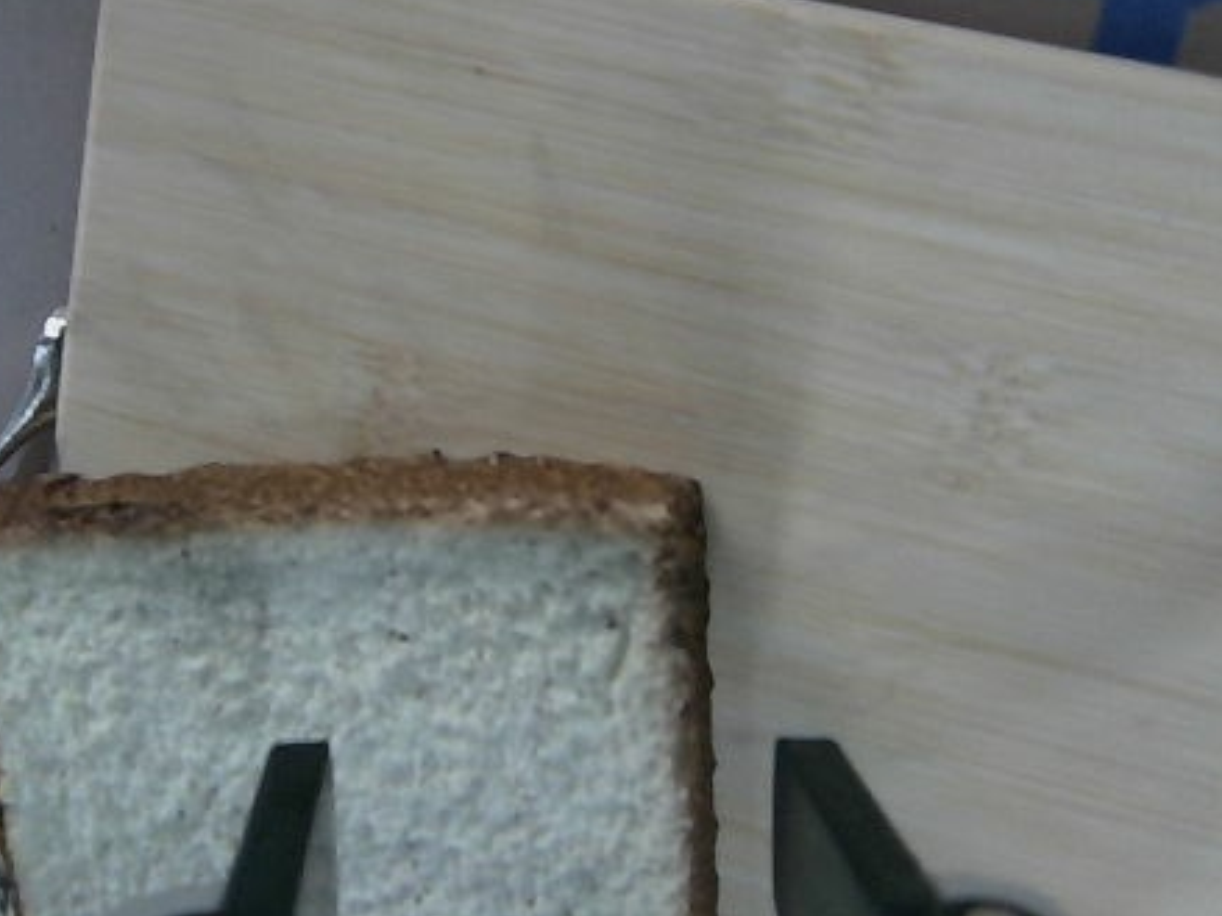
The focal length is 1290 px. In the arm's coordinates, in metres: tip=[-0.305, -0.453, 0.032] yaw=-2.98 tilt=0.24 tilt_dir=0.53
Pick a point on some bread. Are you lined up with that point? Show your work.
Bread: at (488, 622)
Spot straight below the gripper: (560, 771)
Gap right in the picture ≈ -0.009 m
Gap up in the picture ≈ 0.020 m
Picture right, in the arm's axes = (cos(yaw), sin(yaw)) = (cos(-2.98), sin(-2.98)) = (-0.987, -0.161)
Picture up, in the arm's axes = (-sin(yaw), cos(yaw)) = (0.161, -0.987)
Move = gap right × picture right + gap up × picture up = -0.009 × (-0.987, -0.161) + 0.020 × (0.161, -0.987) = (0.012, -0.018) m
Target = tip + move = (-0.305, -0.453) + (0.012, -0.018) = (-0.293, -0.471) m
Length of the move = √(0.012² + (-0.018)²) = 0.022 m
Lined up (within 0.02 m)? 0.022 ≥ 0.02, so no
